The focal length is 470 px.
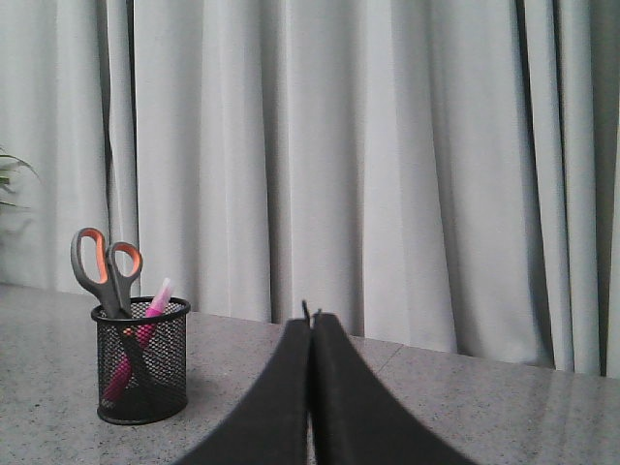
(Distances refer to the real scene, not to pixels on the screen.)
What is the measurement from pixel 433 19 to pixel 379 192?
0.251 metres

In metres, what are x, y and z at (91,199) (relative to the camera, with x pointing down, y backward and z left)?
(-0.043, -0.876, 0.407)

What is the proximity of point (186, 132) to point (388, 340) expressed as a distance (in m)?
0.481

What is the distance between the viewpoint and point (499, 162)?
62.5cm

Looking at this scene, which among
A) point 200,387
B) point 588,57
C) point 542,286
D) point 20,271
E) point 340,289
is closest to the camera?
point 200,387

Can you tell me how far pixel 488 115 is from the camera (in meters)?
0.630

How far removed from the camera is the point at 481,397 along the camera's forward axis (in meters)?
0.487

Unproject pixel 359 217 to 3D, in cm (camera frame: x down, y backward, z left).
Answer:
(-0.7, -71.3, -7.0)

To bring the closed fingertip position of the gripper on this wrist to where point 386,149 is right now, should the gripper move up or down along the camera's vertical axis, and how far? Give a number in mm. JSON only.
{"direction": "up", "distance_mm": 131}

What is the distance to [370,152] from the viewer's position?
669 millimetres

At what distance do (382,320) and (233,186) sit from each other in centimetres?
30.5

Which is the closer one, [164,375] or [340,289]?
[164,375]

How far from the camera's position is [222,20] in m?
0.737

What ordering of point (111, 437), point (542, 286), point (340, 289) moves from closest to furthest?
point (111, 437)
point (542, 286)
point (340, 289)

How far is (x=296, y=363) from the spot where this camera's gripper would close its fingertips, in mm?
30

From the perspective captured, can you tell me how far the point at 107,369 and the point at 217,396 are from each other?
10.9 centimetres

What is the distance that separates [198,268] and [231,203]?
0.521ft

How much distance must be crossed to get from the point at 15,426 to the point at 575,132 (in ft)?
2.167

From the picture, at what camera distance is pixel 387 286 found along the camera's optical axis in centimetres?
66.3

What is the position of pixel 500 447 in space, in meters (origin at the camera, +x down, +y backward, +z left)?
(0.184, -0.392, -0.153)

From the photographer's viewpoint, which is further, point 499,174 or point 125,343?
point 499,174

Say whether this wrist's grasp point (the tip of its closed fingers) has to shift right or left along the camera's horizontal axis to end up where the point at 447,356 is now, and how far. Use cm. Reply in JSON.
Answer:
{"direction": "right", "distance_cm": 16.8}

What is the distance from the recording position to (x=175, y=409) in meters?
0.444

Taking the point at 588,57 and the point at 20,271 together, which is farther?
the point at 20,271

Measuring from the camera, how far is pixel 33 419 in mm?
428

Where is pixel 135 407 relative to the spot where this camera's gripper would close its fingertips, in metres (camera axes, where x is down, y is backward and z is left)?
(0.137, -0.321, 0.164)

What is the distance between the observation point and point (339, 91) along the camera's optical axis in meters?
0.702
